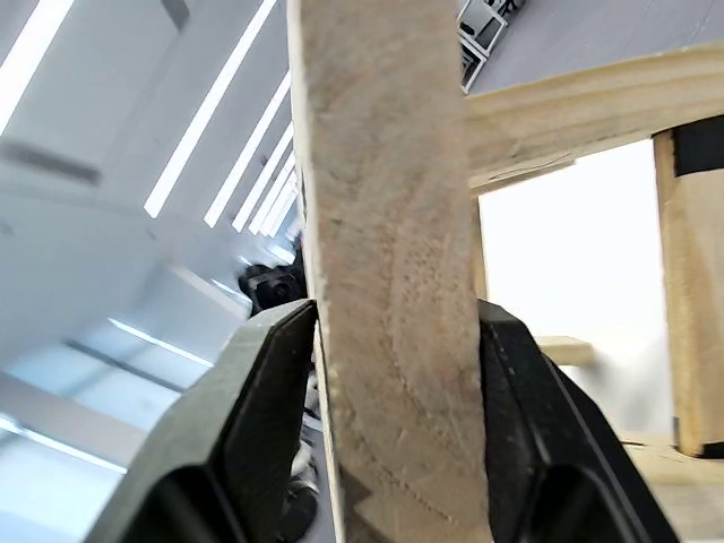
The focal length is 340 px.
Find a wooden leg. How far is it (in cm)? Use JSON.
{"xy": [378, 110], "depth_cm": 6.9}
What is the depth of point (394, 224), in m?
0.070
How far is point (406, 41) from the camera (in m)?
0.069
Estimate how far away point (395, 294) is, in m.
0.071
